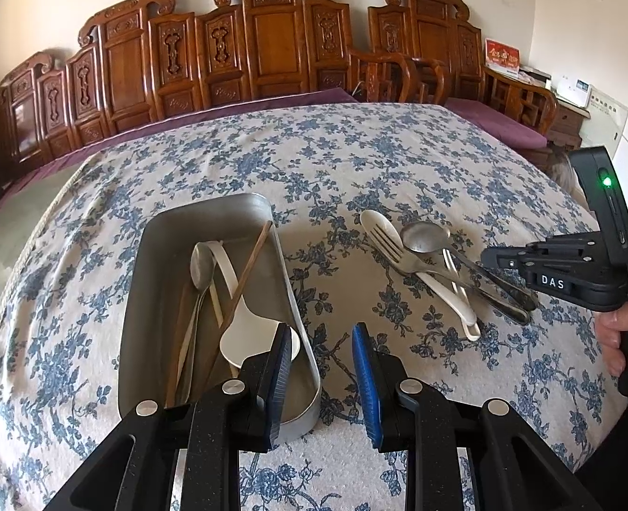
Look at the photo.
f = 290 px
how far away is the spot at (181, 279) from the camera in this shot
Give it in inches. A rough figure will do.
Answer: 10in
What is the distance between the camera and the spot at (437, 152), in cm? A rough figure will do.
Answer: 46cm
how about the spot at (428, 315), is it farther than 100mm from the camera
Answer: yep
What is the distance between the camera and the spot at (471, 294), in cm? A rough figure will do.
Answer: 24cm
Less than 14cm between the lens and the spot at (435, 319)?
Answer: nope
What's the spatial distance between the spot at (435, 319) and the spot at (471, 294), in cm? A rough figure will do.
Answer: 5cm
